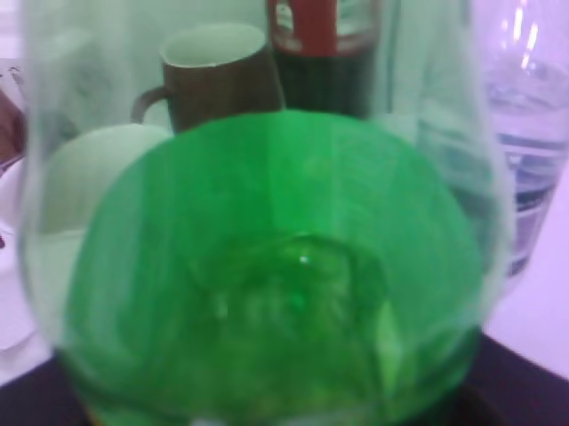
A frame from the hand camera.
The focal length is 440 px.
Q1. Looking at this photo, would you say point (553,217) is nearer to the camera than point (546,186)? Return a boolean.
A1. False

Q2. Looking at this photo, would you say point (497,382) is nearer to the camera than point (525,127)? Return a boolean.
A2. True

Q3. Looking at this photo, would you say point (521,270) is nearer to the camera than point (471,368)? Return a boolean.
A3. False

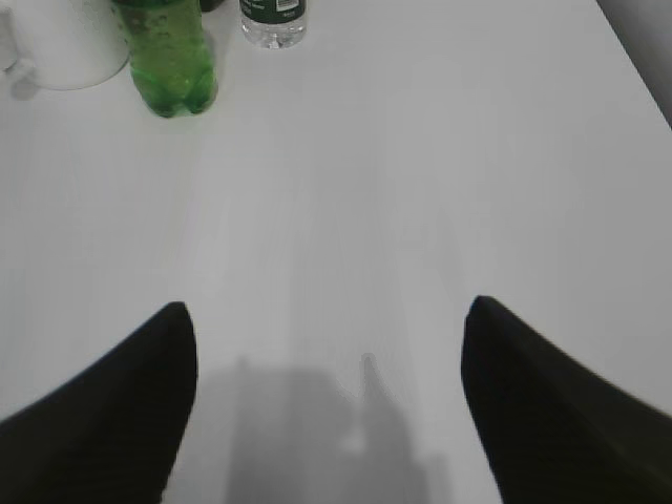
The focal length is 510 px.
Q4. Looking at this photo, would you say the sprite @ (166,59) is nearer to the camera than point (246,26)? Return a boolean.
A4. True

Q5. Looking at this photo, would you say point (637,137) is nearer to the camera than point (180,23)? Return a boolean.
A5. False

